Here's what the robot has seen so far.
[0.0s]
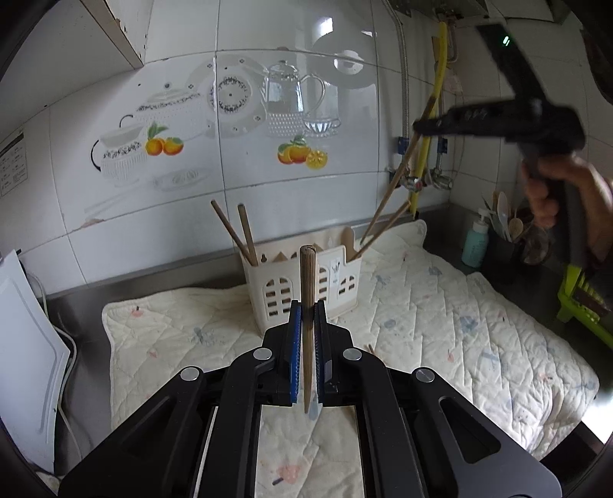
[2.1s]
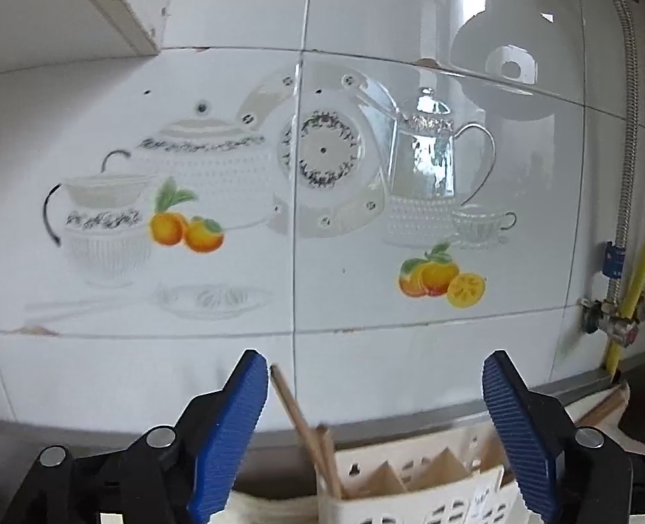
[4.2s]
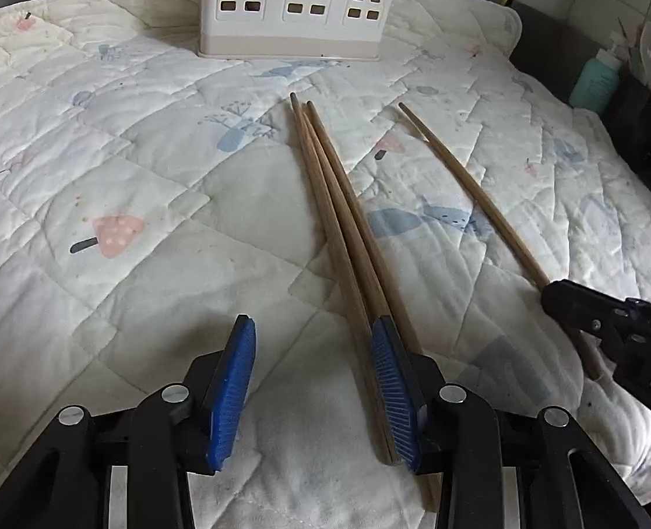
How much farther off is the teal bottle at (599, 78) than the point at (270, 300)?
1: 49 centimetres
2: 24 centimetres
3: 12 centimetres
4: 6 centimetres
2
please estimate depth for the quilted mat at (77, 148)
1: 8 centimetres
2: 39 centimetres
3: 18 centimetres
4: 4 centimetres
3
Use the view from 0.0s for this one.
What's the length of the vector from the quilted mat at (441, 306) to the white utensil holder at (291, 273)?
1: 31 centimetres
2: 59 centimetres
1
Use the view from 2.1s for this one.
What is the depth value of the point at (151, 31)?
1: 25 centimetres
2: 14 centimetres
1
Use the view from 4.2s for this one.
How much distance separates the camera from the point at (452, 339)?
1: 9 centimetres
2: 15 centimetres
2
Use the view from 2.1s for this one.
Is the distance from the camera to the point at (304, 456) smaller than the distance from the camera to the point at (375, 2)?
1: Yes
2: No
2
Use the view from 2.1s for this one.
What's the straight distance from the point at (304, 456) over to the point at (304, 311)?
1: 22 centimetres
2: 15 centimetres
2
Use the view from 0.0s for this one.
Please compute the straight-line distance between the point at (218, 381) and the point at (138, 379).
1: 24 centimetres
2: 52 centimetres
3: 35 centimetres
3
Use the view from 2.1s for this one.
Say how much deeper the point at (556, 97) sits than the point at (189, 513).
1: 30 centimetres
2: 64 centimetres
1
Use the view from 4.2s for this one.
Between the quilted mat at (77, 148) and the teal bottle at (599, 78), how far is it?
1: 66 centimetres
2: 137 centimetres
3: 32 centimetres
1
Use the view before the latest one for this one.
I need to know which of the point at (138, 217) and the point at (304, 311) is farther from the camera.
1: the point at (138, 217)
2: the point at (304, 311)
2
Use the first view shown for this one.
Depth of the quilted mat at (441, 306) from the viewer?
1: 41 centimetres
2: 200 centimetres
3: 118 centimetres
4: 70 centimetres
1
